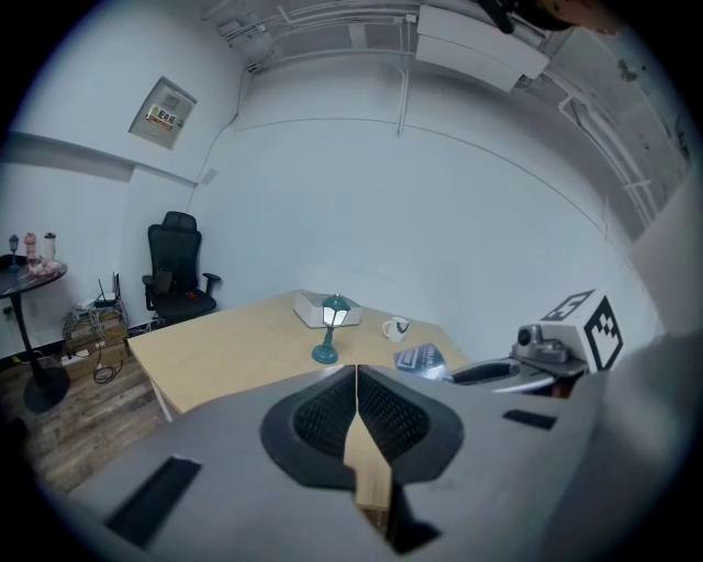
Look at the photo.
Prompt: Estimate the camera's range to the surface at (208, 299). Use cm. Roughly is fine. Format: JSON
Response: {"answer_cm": 118}

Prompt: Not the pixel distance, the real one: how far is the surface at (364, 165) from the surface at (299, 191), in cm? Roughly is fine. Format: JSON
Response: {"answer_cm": 50}

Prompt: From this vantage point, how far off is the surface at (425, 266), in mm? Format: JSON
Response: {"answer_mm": 1004}

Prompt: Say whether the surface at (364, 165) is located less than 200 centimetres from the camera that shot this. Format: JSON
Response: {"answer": true}

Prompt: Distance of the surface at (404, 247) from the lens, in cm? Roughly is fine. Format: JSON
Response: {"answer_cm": 102}

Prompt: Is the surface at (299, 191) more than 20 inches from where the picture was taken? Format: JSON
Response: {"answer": true}

